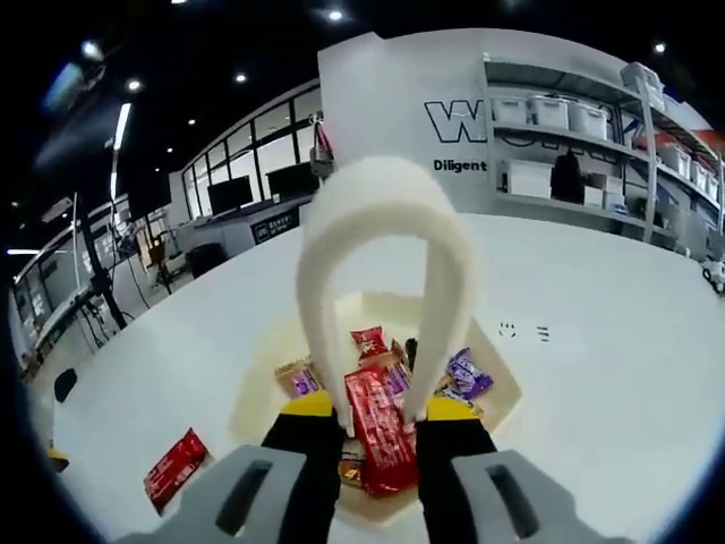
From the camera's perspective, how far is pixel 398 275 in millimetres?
366

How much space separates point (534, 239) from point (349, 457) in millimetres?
552

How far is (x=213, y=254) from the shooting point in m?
1.92

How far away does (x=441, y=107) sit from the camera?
1.69 meters

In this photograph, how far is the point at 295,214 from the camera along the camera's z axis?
82.40 inches

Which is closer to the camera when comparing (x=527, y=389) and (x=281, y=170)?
(x=527, y=389)

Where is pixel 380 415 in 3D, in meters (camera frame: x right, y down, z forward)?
(0.002, 0.079, 0.130)

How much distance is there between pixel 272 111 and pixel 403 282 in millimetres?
4016

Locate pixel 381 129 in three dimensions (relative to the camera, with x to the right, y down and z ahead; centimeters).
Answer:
(4.7, -152.9, 198.2)

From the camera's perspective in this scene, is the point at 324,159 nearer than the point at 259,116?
Yes

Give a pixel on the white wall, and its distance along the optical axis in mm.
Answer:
(385, 102), 1820 mm

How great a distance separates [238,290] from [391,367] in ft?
1.14

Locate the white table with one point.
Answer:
(612, 340)

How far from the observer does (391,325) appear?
0.777 feet

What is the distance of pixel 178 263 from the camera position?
117.94 inches

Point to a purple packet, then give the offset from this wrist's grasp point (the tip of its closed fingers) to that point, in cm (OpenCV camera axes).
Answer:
(466, 372), offset (5.6, 1.0, 3.5)

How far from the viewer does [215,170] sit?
3736 mm

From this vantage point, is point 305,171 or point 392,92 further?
point 305,171

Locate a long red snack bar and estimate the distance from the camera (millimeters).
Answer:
(380, 433), 119 millimeters

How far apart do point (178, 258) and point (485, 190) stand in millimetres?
4494

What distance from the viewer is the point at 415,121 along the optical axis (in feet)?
6.05

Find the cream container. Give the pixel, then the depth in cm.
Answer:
[499, 399], 13.6 cm
